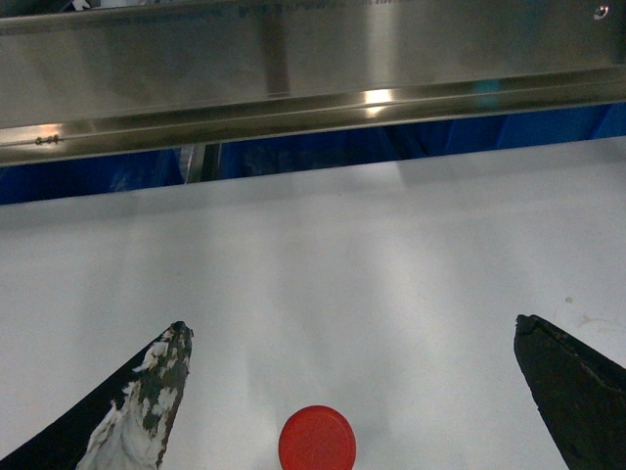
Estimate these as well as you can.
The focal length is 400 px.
Between the spot at x=424, y=56 and the spot at x=285, y=440, which is nearer the lens?
From the camera's viewpoint, the closer of the spot at x=285, y=440 and the spot at x=424, y=56 is the spot at x=285, y=440.

What depth would a depth sensor at the camera report for the spot at x=590, y=315?
The distance from the camera to the spot at x=590, y=315 is 30.7 centimeters.

Need depth of the red cap seen at x=318, y=440 from the camera.
The depth of the red cap seen at x=318, y=440 is 19.0 centimeters.

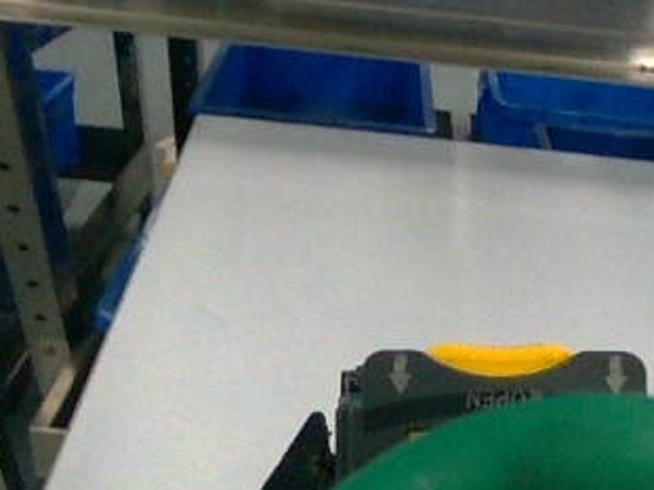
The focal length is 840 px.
Between the spot at x=482, y=219 and the spot at x=242, y=316, which is nearer the lens?
From the camera's viewpoint, the closer of the spot at x=242, y=316 and the spot at x=482, y=219 is the spot at x=242, y=316.

What depth would a depth sensor at the camera report for the spot at x=276, y=146?
The distance from the camera to the spot at x=276, y=146 is 60.1 centimeters.

Need depth of the spot at x=350, y=228 from the camera.
The depth of the spot at x=350, y=228 is 53.4 centimeters.

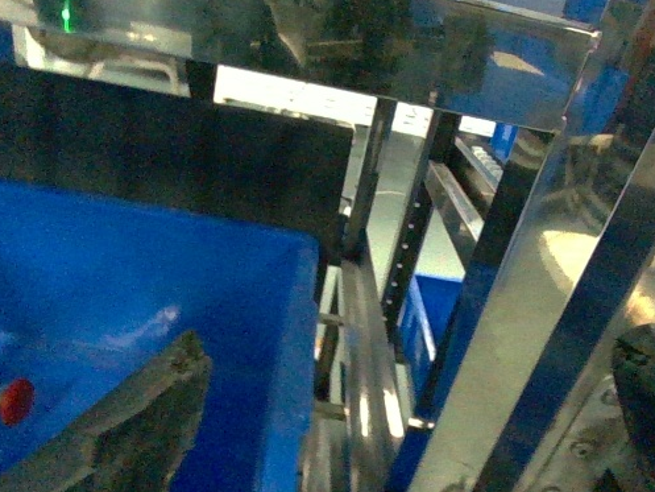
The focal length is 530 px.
Between the red button seen at x=17, y=401 and the spot at x=87, y=350, which is nearer the lens?
From the camera's viewpoint, the closer of the spot at x=87, y=350 and the red button seen at x=17, y=401 is the red button seen at x=17, y=401.

What depth would a depth sensor at the camera report for the spot at x=651, y=65?
The distance from the camera to the spot at x=651, y=65 is 17.9 centimeters.

Need depth of the spot at x=518, y=28 from the camera.
The depth of the spot at x=518, y=28 is 17.3 centimeters.

